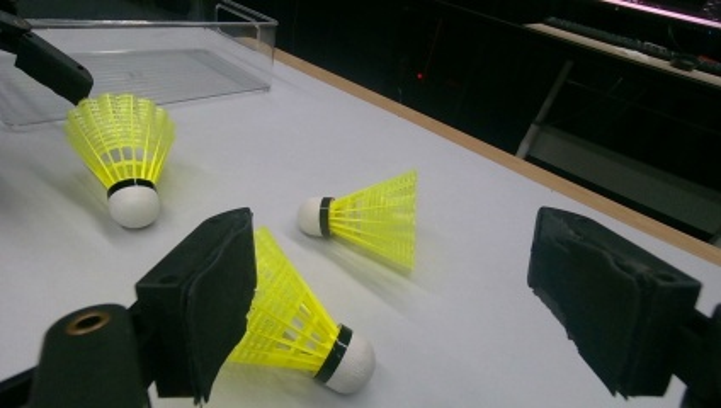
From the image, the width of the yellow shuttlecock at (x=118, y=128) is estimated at 58mm.
